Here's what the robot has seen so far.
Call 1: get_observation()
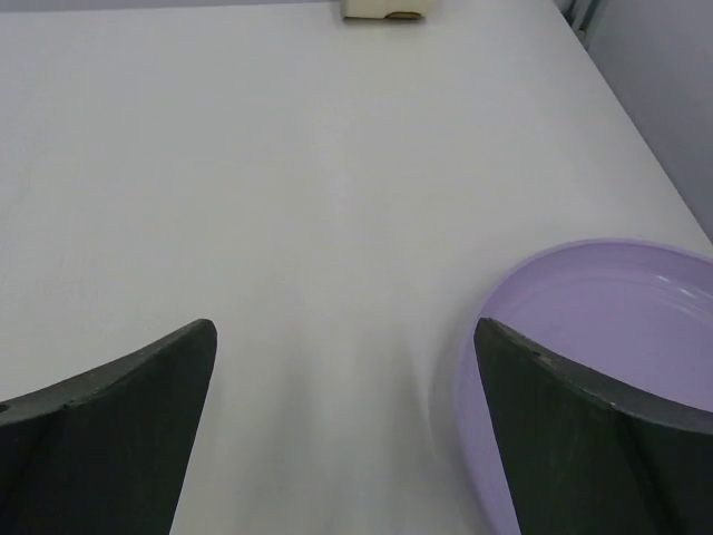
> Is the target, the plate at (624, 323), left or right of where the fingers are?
Right
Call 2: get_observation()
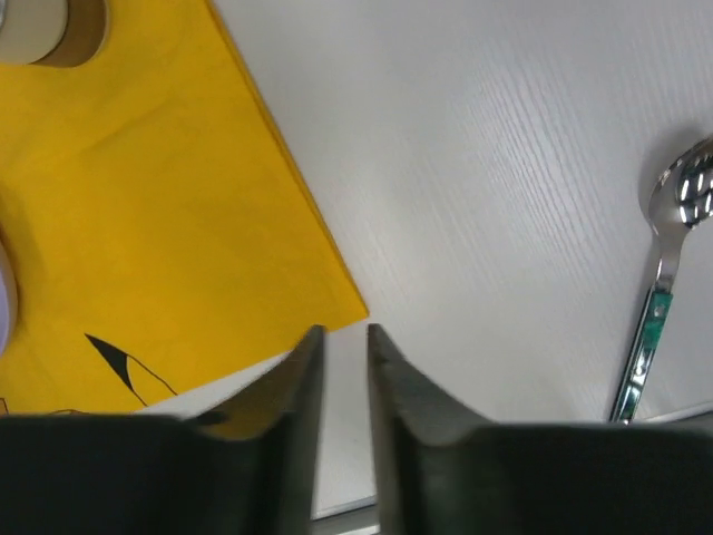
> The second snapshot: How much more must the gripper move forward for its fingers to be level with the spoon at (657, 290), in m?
About 0.090m
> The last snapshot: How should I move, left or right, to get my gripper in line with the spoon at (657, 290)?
Right
